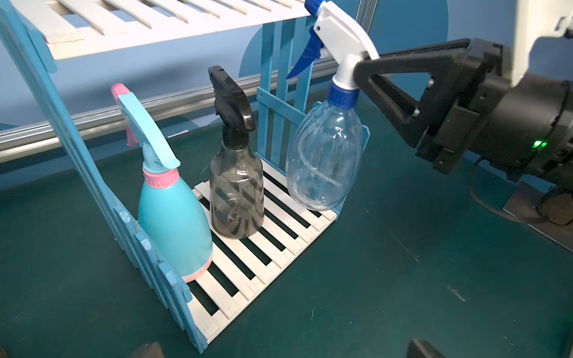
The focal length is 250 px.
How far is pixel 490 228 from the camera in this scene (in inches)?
18.41

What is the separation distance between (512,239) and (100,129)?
0.74 meters

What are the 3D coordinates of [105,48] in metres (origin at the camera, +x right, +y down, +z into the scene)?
(-0.121, -0.080, 0.176)

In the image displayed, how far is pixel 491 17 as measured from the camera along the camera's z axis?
0.56m

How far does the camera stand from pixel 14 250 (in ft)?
1.09

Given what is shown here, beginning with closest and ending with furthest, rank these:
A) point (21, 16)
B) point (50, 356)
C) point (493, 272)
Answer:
point (21, 16) → point (50, 356) → point (493, 272)

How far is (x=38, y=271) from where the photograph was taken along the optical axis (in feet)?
1.04

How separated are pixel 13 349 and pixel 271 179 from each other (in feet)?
1.26

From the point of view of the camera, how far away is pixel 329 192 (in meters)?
0.29

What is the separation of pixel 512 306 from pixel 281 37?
0.50 meters

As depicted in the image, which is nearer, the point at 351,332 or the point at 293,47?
the point at 351,332

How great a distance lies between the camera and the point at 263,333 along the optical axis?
0.30 meters

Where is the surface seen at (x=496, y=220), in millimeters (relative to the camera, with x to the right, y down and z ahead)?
(405, 76, 484)

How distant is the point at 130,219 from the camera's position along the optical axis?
20.4 centimetres

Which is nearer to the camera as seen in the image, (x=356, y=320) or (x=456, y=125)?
(x=456, y=125)

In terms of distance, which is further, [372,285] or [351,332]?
[372,285]

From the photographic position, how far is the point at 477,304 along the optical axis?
0.36 metres

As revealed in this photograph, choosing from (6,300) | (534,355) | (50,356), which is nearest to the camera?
(50,356)

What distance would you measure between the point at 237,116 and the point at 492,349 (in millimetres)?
422

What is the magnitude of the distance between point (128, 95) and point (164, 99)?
0.30 meters

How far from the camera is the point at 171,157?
8.51 inches

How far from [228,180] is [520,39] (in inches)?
10.34

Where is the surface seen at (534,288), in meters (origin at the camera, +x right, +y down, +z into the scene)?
(0.393, 0.162, 0.389)
